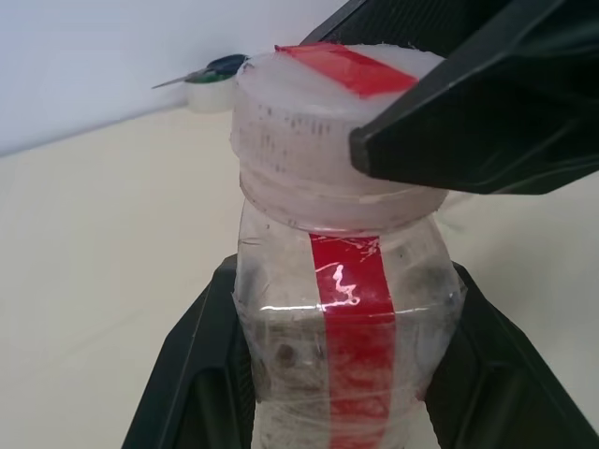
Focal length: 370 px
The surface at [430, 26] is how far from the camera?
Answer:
8 cm
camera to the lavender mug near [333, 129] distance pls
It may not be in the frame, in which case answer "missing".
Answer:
missing
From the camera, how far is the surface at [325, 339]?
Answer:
6 cm
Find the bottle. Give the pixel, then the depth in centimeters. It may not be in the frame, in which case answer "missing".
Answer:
[343, 354], 6 cm
